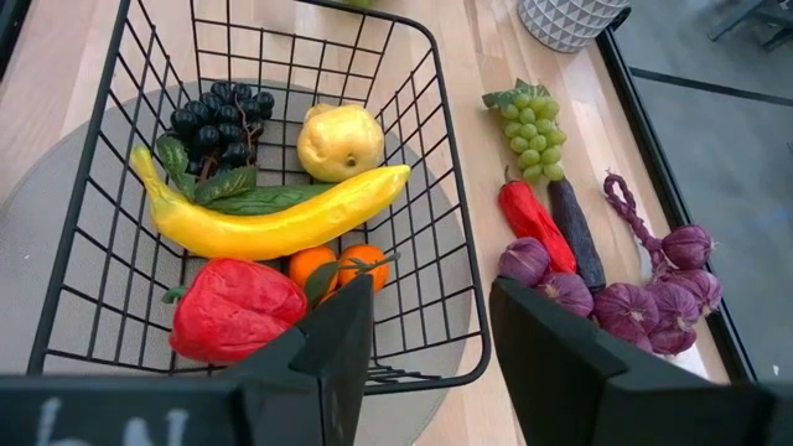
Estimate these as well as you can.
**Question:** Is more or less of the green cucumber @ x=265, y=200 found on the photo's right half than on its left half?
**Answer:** Less

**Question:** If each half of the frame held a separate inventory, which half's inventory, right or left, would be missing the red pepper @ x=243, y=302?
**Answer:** Right

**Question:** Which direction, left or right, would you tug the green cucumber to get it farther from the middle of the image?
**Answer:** Left

